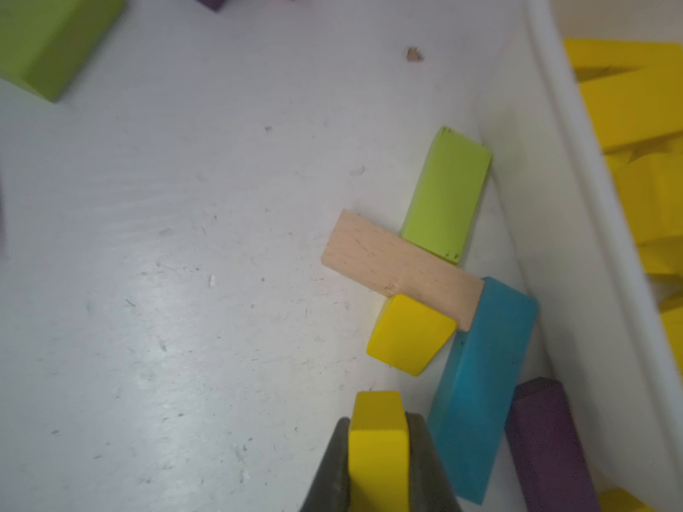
Estimate depth: the surface at (126, 188). In m, please.

about 0.138 m

Estimate depth: the surface at (135, 411). In m, please.

about 0.122 m

Estimate depth: the desk at (152, 266). In m, please.

about 0.133 m

Estimate depth: the surface at (659, 130). In m, please.

about 0.120 m

Estimate depth: the surface at (297, 315). In m, please.

about 0.135 m

